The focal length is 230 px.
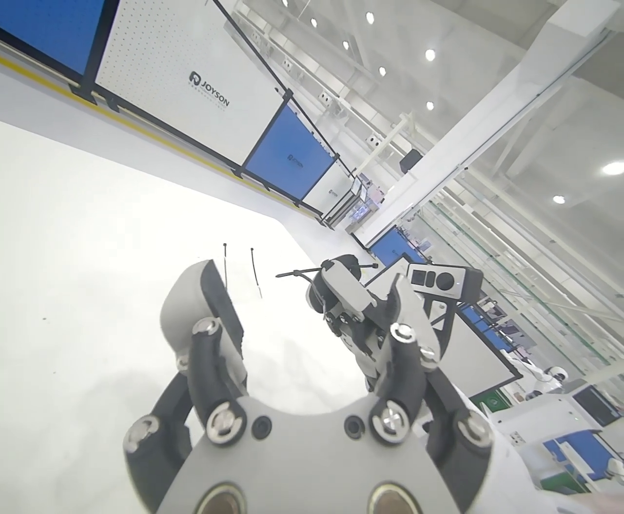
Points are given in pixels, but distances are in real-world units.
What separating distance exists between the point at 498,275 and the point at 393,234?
215.1 cm

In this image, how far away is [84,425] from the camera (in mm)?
159

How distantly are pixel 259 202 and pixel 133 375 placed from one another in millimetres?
2316

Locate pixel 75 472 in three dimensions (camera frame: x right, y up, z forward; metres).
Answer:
(-0.157, -0.137, 0.139)

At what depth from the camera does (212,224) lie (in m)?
0.467

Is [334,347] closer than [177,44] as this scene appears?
Yes

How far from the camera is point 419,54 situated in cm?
318.2

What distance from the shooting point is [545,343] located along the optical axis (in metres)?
3.688

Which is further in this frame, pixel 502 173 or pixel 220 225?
pixel 502 173

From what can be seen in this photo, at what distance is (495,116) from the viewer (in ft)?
7.216

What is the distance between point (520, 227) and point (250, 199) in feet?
14.711

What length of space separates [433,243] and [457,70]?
106.05 inches

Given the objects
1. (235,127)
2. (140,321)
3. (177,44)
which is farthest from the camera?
(235,127)

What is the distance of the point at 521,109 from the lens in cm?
203.2

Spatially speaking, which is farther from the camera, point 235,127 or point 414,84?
point 414,84

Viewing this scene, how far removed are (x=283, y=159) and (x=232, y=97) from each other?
82.4 cm

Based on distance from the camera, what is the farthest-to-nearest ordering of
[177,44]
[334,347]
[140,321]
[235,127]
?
1. [235,127]
2. [177,44]
3. [334,347]
4. [140,321]

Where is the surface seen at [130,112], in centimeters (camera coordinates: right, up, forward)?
(-125.9, 114.1, 155.7)

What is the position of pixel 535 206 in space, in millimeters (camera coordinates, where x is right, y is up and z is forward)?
(3759, 1067, 3538)

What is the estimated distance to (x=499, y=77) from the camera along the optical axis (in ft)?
8.352

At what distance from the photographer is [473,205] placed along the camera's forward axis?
4190mm

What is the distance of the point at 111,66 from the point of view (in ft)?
4.392

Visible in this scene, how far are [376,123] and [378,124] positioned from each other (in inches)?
1.89
